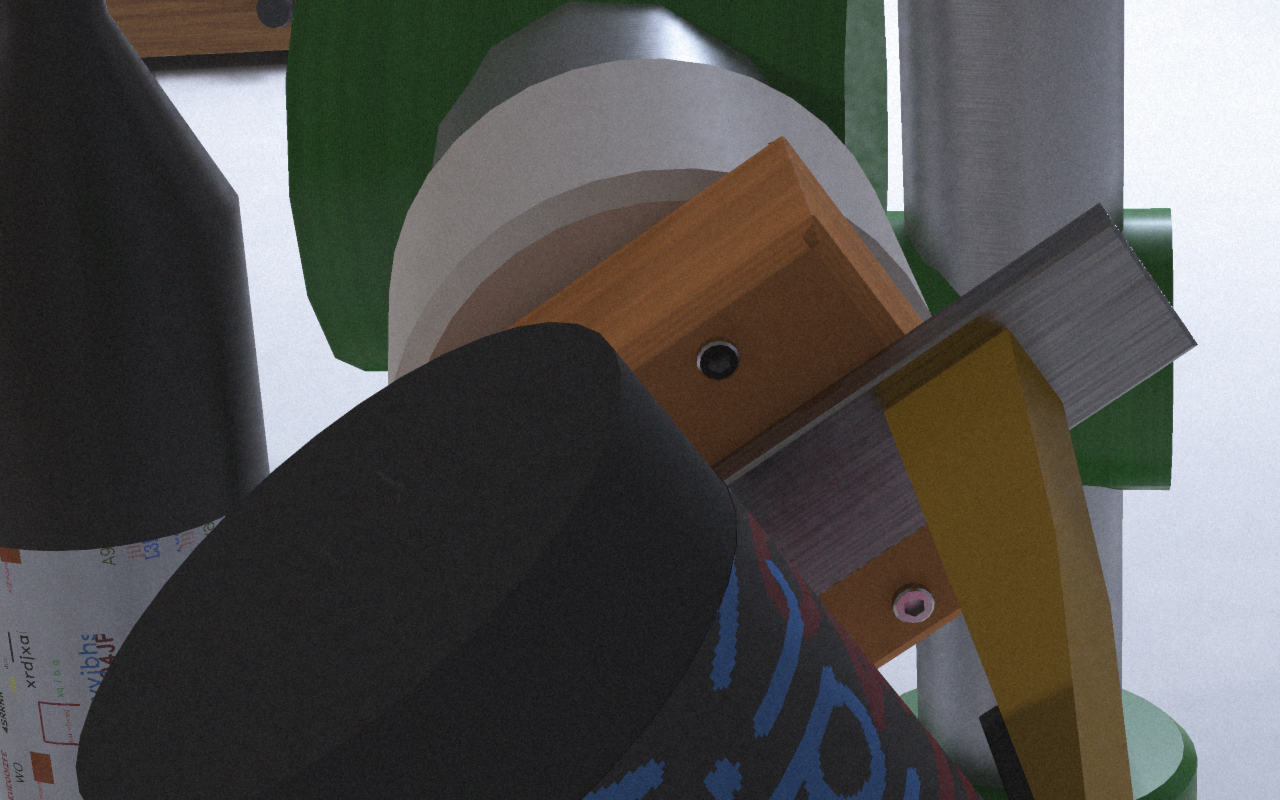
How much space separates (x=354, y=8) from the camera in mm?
413

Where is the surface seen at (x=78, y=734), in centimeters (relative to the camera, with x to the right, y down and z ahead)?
(-14.9, 8.9, 69.4)

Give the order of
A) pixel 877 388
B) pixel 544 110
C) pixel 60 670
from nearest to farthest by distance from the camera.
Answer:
pixel 877 388 → pixel 544 110 → pixel 60 670

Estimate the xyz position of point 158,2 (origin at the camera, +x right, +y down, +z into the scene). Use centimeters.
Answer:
(-35.7, -29.5, 194.1)

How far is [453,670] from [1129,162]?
1435mm

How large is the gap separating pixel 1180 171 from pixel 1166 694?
69.6 cm

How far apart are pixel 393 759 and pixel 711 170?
0.510 feet

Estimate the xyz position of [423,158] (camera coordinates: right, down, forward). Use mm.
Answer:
(-34, -38, 408)

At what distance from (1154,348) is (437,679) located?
138 millimetres

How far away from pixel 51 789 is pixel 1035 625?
504 mm

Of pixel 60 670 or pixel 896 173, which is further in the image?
pixel 896 173

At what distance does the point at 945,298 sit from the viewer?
2.387 feet

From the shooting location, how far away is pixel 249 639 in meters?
0.202

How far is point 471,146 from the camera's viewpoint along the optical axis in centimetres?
35.7

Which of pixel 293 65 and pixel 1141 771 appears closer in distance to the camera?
pixel 293 65

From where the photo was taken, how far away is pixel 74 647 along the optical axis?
68.5 cm

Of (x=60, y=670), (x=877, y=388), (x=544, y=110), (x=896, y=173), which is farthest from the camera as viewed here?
(x=896, y=173)

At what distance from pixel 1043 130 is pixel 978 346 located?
1.383 ft

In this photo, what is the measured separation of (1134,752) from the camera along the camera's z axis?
79.3 cm

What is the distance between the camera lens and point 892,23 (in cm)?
199.3

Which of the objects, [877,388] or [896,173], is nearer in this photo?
[877,388]

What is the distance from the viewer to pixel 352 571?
0.199m

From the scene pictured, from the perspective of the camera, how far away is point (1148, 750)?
79.3 centimetres
